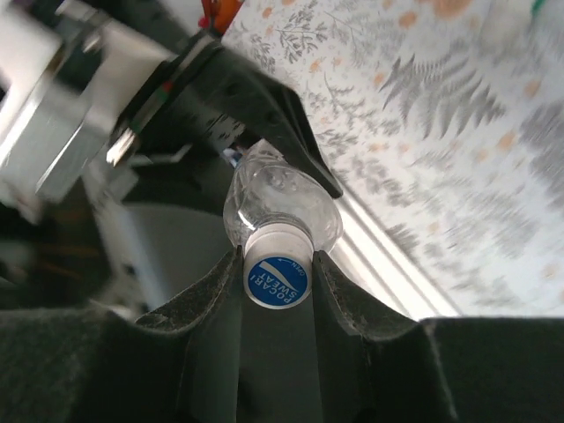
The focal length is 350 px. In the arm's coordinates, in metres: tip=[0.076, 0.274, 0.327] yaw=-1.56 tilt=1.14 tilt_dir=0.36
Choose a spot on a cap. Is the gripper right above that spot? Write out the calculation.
Cap: pixel (275, 280)
Where the gripper would land: (279, 254)
Gap right in the picture: about 0.026 m
Gap up in the picture: about -0.009 m
Picture right, in the arm's axes = (cos(yaw), sin(yaw)) = (cos(-1.56), sin(-1.56)) = (0.011, -1.000)
Picture up, in the arm's axes = (-sin(yaw), cos(yaw)) = (1.000, 0.011)
Move = gap right * picture right + gap up * picture up = 0.026 * (0.011, -1.000) + (-0.009) * (1.000, 0.011) = (-0.009, -0.026) m
Goal = tip + move = (0.076, 0.274) + (-0.009, -0.026) = (0.067, 0.248) m
Length of the move = sqrt((-0.009)^2 + (-0.026)^2) = 0.028 m
Lined up (within 0.02 m)? 0.028 >= 0.02, so no
